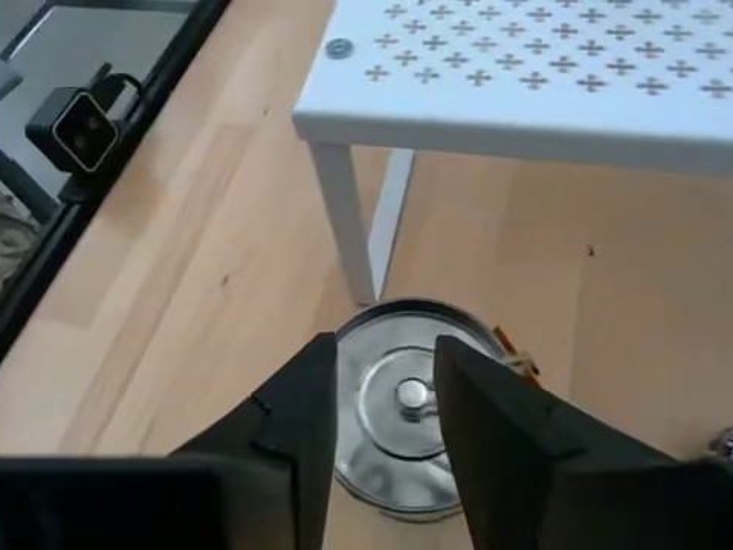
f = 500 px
(1) Report the depth value at the round silvery metal holder at column 408, row 404. No need to be exact. Answer in a sentence.
Solution: The camera is 171 millimetres from the round silvery metal holder at column 408, row 404.
(2) Report the depth value at point column 458, row 457. No need to be exact. Answer in a sentence.
Solution: The camera is 90 millimetres from point column 458, row 457.
(3) Report the depth value at point column 109, row 240. No need to be exact. Answer in a sentence.
Solution: The camera is 339 millimetres from point column 109, row 240.
(4) Report the depth value at point column 666, row 347. No need to be exact. Answer in a sentence.
Solution: The camera is 262 millimetres from point column 666, row 347.
(5) Report the depth value at point column 533, row 156. No need to be exact. Answer in a sentence.
Solution: The camera is 148 millimetres from point column 533, row 156.
(6) Report the depth value at point column 324, row 312. No need to be exact. Answer in a sentence.
Solution: The camera is 293 millimetres from point column 324, row 312.
(7) Report the depth difference of point column 57, row 359 with respect to point column 324, row 138. No need to be exact. Tell me briefly.
Solution: 138 millimetres farther.
(8) I'd like to know the distance between point column 324, row 138 and the round silvery metal holder at column 408, row 404. No need to be exact. Tell me briefly.
Solution: Straight line: 94 millimetres.
